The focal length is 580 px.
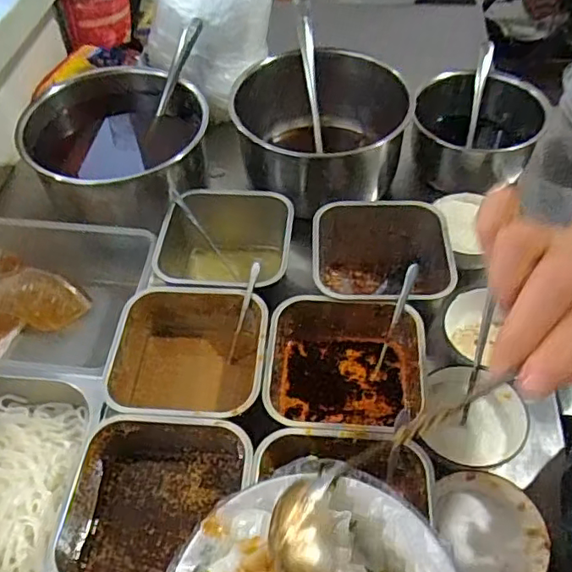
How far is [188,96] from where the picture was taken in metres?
0.866

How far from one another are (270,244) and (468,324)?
284 millimetres

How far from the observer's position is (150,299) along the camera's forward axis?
64.9 centimetres

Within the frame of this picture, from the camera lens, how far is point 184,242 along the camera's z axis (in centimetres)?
79.5

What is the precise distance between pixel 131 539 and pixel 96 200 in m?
0.441

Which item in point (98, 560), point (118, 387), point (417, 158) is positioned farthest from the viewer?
point (417, 158)

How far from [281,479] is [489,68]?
75.1 centimetres

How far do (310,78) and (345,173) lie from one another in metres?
0.226

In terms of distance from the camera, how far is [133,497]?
0.546 meters

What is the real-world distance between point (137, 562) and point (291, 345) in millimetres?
274

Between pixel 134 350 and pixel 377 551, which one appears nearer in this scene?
pixel 377 551

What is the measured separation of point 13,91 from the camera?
3.334 feet

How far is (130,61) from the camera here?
115.7cm

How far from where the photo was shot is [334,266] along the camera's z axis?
0.785 metres

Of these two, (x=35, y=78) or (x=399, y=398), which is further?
(x=35, y=78)

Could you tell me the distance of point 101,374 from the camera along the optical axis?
598 millimetres

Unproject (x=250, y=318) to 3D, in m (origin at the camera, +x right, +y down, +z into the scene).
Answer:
(-0.042, 0.039, 0.676)

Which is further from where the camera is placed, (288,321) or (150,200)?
(150,200)

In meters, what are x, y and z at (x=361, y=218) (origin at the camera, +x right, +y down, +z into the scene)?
(0.097, -0.086, 0.744)

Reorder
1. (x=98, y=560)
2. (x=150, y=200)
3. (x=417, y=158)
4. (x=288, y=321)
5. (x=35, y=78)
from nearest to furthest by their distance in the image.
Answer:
(x=98, y=560), (x=288, y=321), (x=150, y=200), (x=417, y=158), (x=35, y=78)

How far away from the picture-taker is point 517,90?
0.919 metres

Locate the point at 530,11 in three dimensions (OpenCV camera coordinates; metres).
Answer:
(0.845, -0.949, 2.042)

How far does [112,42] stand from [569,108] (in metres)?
0.840
